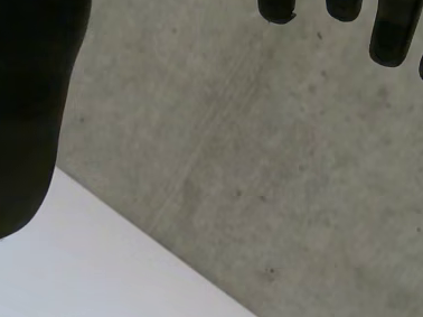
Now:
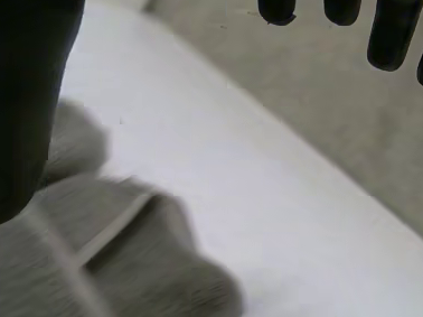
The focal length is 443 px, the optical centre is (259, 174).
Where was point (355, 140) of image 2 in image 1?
[162, 208]
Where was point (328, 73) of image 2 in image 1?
[131, 143]
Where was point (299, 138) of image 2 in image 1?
[107, 208]
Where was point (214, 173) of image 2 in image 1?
[1, 276]
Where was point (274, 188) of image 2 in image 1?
[75, 279]
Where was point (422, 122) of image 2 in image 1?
[221, 190]
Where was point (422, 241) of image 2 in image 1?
[230, 300]
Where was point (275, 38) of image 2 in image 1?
[75, 106]
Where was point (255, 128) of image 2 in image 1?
[56, 205]
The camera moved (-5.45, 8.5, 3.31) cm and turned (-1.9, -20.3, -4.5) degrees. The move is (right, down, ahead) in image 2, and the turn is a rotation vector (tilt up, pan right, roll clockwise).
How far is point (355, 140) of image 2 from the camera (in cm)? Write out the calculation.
Same point in image 1: (162, 208)
Lens distortion: small
With the camera's turn undone = (162, 208) rotated by (1.9, 20.3, 4.5) degrees = (319, 191)
Disparity in y = 191 − 140 = 51 px
Pixels from centre = 191 − 174 = 17 px
Depth = (focal length × move down − pixels from centre × move ahead) / disparity = (443 × 8.5 − 17 × 3.31) / 51 = (3765.5 − 56.27) / 51 = 3709.23 / 51 = 72.7 cm
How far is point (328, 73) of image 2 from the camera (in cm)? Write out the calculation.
Same point in image 1: (131, 143)
Lens distortion: small
With the camera's turn undone = (131, 143) rotated by (1.9, 20.3, 4.5) degrees = (294, 126)
Disparity in y = 126 − 73 = 53 px
Pixels from centre = 126 − 174 = -48 px
Depth = (focal length × move down − pixels from centre × move ahead) / disparity = (443 × 8.5 − (-48) × 3.31) / 53 = (3765.5 − (-158.88)) / 53 = 3924.38 / 53 = 74.0 cm
